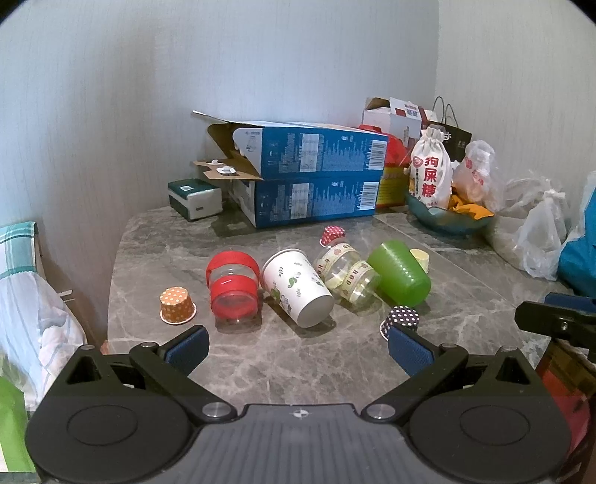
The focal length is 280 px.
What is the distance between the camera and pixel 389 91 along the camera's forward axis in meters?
0.812

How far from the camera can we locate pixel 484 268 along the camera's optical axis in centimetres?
48.0

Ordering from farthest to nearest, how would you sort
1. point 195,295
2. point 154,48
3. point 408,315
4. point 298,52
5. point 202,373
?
point 298,52 → point 154,48 → point 195,295 → point 408,315 → point 202,373

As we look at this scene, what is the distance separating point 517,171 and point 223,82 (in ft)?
3.174

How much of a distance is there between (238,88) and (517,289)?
0.799 metres

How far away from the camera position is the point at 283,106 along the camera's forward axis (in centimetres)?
69.0

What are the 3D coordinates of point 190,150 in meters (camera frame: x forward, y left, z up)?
(0.636, 0.275, 0.293)

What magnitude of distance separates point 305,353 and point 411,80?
1054 millimetres

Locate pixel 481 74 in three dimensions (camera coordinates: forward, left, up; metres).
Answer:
(0.682, -0.691, 0.716)

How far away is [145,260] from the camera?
0.440m

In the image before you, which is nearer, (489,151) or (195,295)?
(195,295)

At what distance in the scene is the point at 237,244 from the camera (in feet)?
1.655

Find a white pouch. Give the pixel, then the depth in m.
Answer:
[428, 171], 0.553 m

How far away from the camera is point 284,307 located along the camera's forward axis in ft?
1.072

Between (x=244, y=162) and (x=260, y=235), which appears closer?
(x=260, y=235)

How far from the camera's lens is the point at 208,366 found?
0.271m

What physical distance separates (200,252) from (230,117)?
39.9cm

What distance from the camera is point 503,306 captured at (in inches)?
14.84
